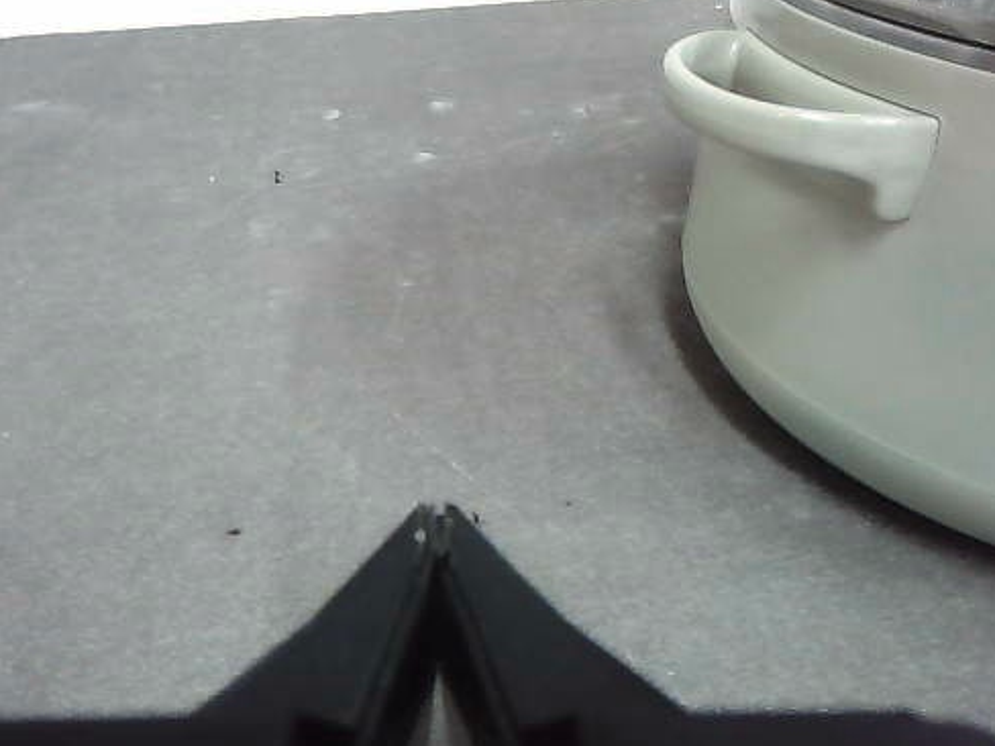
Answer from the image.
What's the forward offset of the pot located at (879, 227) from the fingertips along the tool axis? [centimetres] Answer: 9.8
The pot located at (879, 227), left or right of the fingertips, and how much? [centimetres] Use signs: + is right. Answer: +10.4
